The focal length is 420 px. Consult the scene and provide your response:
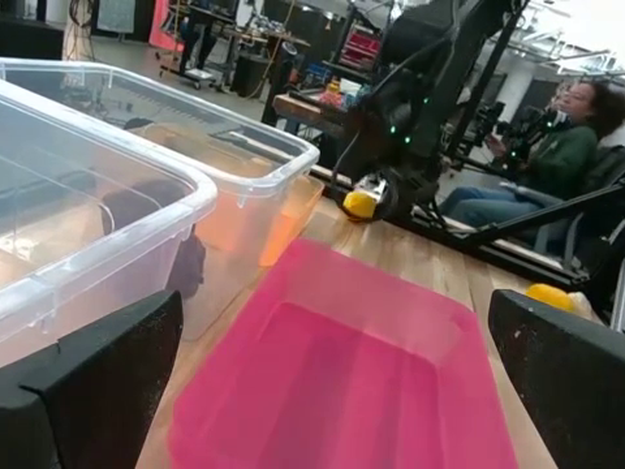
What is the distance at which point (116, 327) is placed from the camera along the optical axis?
0.263 feet

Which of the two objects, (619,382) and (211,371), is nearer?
(619,382)

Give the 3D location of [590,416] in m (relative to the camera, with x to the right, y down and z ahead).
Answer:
(0.050, 0.033, 0.076)

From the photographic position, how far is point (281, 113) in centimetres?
176.6

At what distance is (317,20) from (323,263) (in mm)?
3498

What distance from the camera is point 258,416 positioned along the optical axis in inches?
11.64

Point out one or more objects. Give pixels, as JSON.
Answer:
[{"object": "seated person", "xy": [547, 143]}]

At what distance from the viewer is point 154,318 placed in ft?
0.29

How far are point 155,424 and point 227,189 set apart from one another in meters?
0.15

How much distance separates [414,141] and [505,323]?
50.1 centimetres

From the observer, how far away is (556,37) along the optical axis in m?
3.78

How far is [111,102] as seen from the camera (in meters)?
0.45

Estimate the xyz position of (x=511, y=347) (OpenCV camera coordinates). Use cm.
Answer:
(4.6, 2.6, 9.8)

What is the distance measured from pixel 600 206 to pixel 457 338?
456 millimetres

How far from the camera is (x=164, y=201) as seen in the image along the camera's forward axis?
26.2 cm

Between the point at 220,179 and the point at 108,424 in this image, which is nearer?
the point at 108,424

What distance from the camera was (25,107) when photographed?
0.27 metres

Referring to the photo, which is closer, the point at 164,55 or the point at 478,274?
the point at 478,274
